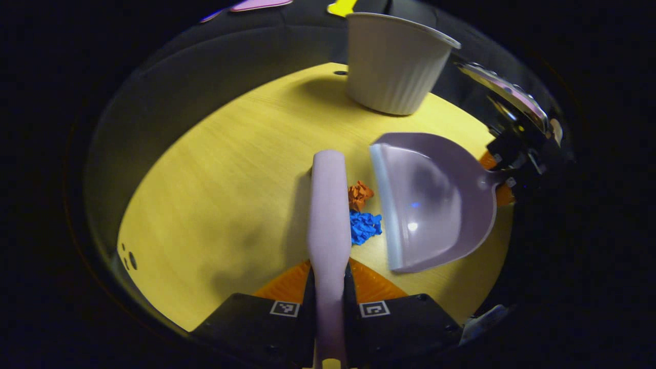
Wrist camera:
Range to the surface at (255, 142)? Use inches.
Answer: That's 9.1in.
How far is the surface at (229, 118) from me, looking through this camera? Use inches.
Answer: 10.4in.
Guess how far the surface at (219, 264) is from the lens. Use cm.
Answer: Estimated at 14.7cm.
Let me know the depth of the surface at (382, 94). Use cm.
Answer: The camera is 23.0cm from the surface at (382, 94).
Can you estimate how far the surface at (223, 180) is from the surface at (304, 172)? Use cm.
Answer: Looks like 11.9cm.
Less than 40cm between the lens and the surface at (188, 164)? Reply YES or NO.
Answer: YES
